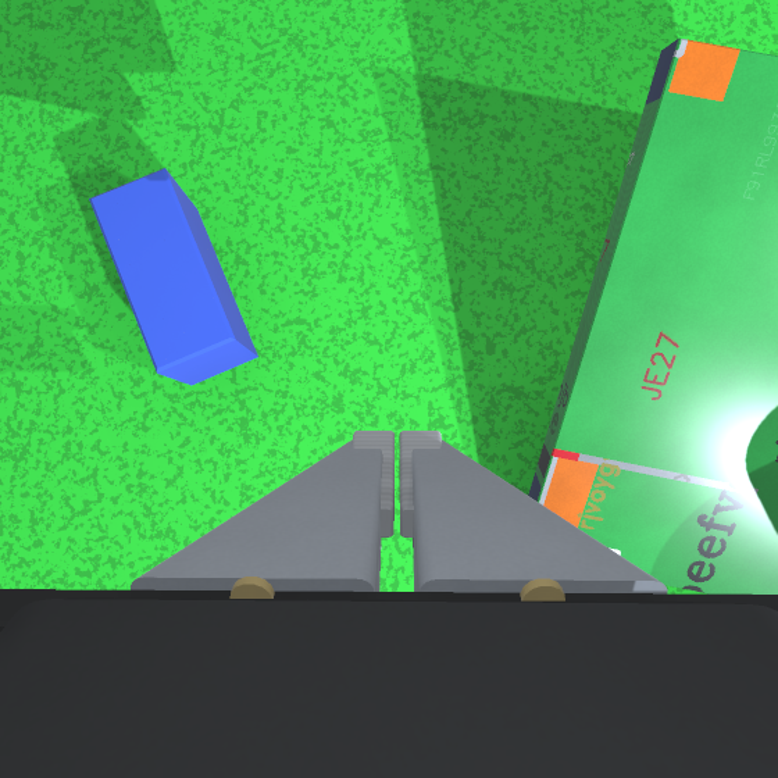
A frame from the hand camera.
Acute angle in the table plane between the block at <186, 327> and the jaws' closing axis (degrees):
66°
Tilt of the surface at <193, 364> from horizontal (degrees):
89°
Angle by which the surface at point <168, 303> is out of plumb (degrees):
90°
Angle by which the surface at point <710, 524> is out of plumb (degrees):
64°
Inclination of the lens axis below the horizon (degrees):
83°
